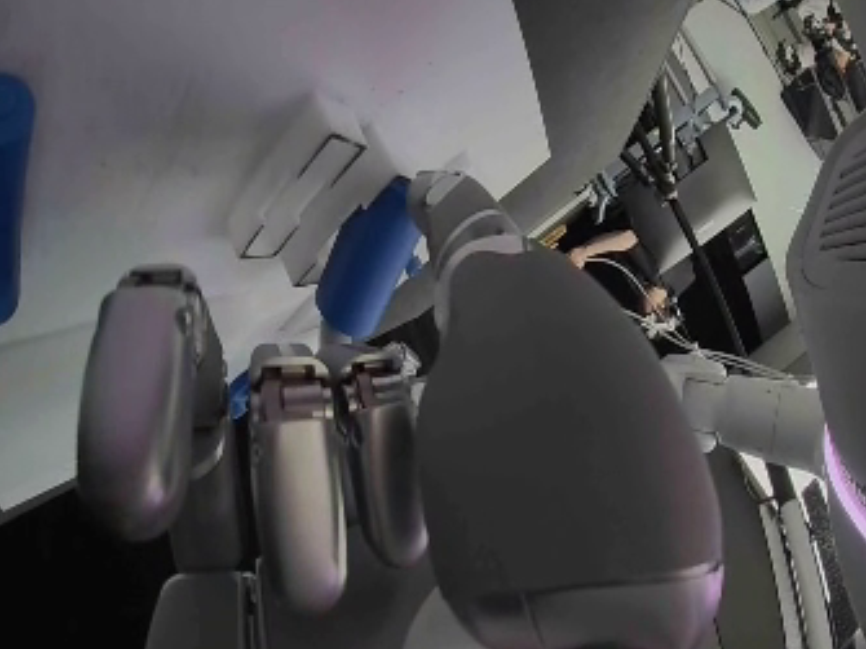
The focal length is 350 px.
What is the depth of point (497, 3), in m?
0.103
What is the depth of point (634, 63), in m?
0.236
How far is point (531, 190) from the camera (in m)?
0.413
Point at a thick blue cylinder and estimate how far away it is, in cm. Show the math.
Pixel: (370, 252)
Endpoints: (336, 237), (401, 269)
Size in pixels = sqrt((401 - 336)**2 + (269 - 237)**2) = 72 px
Real size ~ 2.9 cm
Depth = focal length * real size / size in pixels = 350 * 2.9 / 72 = 14.1 cm
